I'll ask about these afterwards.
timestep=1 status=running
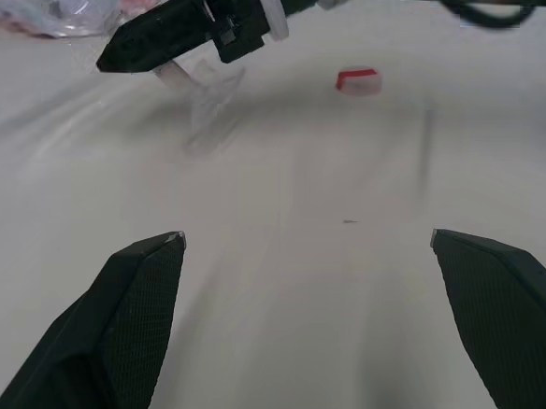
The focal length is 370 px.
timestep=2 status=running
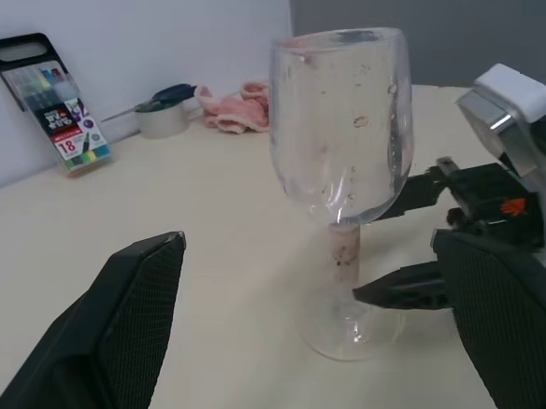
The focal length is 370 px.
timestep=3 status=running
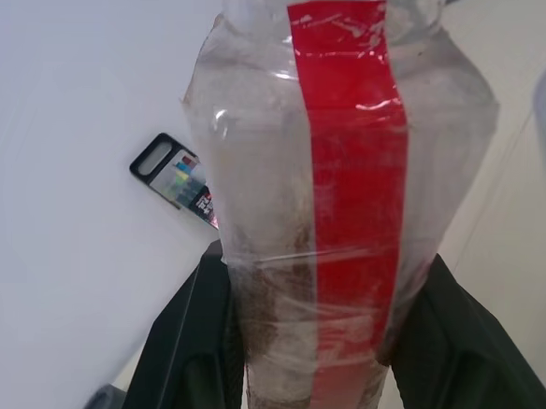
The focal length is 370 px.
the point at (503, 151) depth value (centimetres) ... 34.8
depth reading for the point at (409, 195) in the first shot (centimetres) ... 22.8
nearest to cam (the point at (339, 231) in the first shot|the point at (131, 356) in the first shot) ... point at (131, 356) in the first shot
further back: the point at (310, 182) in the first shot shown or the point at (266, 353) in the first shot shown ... point at (310, 182) in the first shot shown
